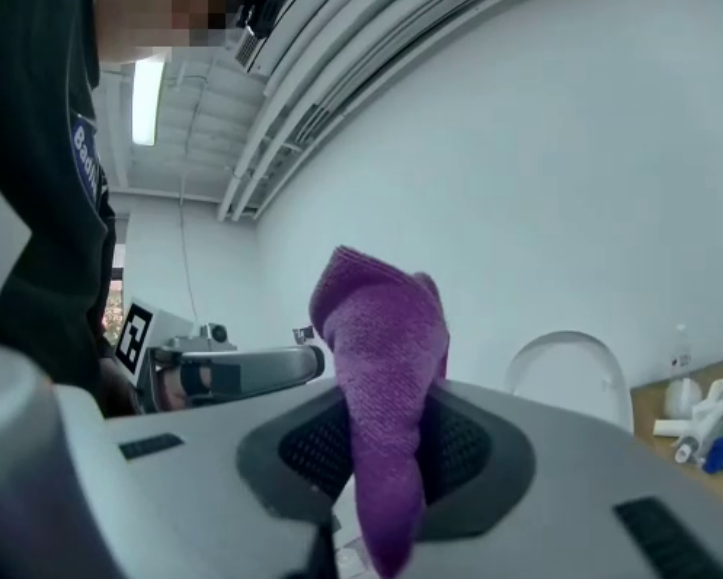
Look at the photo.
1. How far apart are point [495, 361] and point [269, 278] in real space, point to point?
2.24 m
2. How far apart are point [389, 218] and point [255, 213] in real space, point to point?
2.11 m
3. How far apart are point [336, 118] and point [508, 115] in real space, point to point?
1.13 m
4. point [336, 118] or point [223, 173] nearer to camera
point [336, 118]
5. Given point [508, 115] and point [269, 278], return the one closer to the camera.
point [508, 115]
